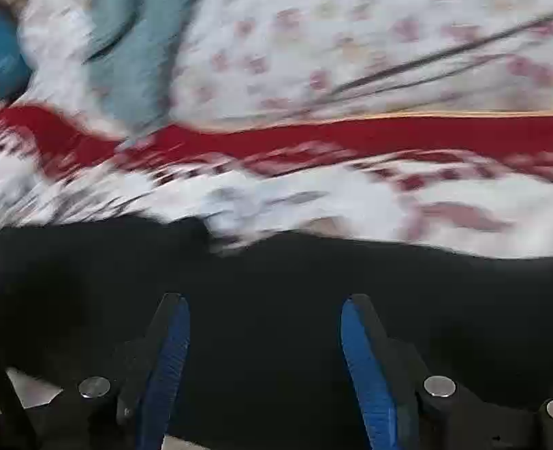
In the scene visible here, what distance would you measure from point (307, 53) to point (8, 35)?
1.068 meters

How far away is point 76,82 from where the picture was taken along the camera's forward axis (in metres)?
0.749

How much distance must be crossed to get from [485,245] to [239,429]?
165 millimetres

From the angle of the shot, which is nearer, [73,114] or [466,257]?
[466,257]

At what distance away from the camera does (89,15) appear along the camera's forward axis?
25.70 inches

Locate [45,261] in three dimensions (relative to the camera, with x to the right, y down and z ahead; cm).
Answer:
(-19.7, 3.4, 32.1)

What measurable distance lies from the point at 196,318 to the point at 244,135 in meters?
0.335

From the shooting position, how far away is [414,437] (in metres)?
0.069

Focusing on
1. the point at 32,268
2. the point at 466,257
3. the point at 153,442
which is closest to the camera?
the point at 153,442

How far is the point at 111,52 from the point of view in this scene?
2.100ft

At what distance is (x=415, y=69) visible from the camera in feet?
1.278

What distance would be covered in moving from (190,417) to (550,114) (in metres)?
0.389

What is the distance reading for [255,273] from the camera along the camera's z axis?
225 millimetres

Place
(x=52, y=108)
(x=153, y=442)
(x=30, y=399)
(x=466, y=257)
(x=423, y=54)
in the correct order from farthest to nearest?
(x=52, y=108) > (x=423, y=54) > (x=30, y=399) > (x=466, y=257) > (x=153, y=442)

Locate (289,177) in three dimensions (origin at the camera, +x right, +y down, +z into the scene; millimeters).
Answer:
(11, -41, 363)

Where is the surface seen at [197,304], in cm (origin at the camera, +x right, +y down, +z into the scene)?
(-4.3, 4.4, 22.4)

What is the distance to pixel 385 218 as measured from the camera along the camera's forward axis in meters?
0.276

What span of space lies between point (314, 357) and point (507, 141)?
261mm

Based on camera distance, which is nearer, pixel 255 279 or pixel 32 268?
pixel 255 279

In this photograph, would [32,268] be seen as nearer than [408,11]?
Yes

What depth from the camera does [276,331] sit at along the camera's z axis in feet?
0.634

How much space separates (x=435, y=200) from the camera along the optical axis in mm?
273

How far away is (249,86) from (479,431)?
50.3 cm
